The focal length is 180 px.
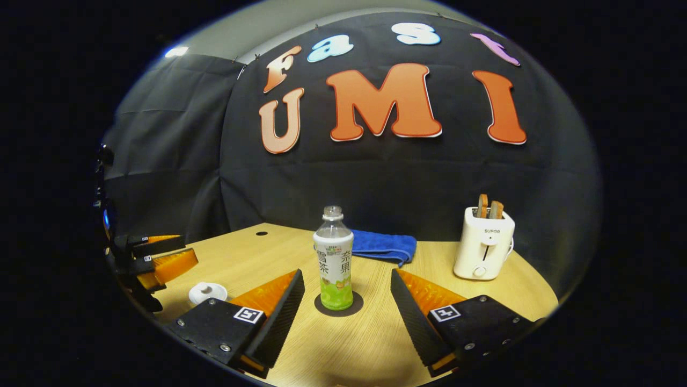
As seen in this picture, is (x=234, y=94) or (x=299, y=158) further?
(x=234, y=94)

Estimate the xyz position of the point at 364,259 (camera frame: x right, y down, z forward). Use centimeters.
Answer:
(5.1, 18.6, 43.2)

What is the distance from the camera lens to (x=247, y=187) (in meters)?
0.742

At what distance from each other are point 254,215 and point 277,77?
78.8 cm

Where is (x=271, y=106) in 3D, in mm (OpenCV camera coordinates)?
(-329, -461, 616)

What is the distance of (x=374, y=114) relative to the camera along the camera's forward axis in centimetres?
44.0

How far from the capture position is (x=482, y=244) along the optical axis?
240 millimetres

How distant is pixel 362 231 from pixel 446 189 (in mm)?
300

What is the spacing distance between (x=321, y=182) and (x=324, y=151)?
12.1 cm

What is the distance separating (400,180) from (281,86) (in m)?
0.681

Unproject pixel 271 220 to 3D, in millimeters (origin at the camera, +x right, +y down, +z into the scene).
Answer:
(-336, 116, 735)

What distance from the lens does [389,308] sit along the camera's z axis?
0.240 meters

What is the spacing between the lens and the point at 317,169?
1.894ft

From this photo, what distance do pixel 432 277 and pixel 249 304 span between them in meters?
0.372

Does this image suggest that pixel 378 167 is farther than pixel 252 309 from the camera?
Yes

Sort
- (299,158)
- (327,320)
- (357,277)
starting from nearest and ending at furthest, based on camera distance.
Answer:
(327,320) < (357,277) < (299,158)

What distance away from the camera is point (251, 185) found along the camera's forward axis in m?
0.730

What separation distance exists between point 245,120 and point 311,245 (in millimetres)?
763

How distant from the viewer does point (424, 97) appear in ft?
1.193

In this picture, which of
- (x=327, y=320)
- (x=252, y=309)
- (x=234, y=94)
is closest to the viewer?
(x=252, y=309)

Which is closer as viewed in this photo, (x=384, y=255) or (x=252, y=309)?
(x=252, y=309)

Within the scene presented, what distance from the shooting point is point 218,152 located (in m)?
0.780

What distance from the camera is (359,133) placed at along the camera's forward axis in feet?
1.566
